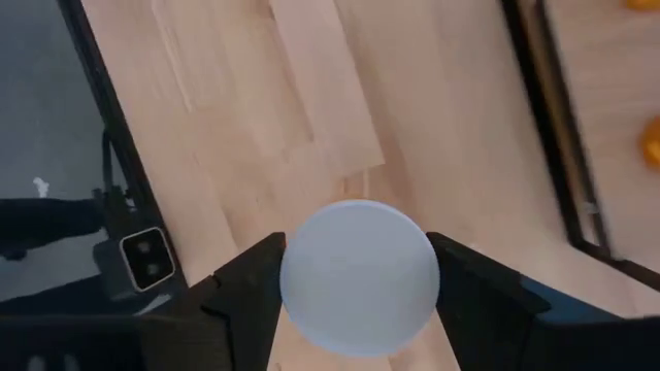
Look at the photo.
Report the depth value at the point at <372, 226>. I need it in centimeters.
9.4
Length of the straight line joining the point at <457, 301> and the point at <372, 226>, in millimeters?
29
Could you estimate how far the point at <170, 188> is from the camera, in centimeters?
28.4
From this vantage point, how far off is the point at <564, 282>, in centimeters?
24.4
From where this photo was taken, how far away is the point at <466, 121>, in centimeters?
24.0
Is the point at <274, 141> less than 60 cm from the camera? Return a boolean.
True
